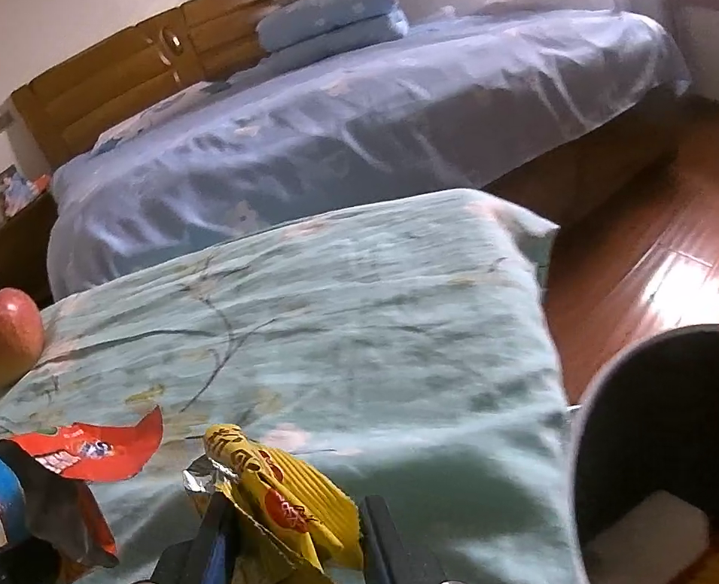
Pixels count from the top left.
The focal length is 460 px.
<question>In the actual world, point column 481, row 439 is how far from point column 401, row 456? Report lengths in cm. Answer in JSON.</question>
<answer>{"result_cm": 3.0}</answer>
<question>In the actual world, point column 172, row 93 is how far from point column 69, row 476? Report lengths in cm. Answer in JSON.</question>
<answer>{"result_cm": 254.5}</answer>
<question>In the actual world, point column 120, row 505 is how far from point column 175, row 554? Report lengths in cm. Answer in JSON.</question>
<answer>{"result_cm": 14.5}</answer>
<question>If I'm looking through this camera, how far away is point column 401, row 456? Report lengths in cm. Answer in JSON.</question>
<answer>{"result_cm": 16.3}</answer>
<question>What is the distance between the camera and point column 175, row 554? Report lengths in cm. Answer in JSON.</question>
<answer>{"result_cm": 7.9}</answer>
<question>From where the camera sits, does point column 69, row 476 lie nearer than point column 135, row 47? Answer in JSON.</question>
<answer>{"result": true}</answer>
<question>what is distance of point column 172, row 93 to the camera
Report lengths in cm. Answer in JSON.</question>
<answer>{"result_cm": 220.7}</answer>
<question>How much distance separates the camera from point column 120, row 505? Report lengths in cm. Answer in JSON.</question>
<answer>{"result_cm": 18.9}</answer>
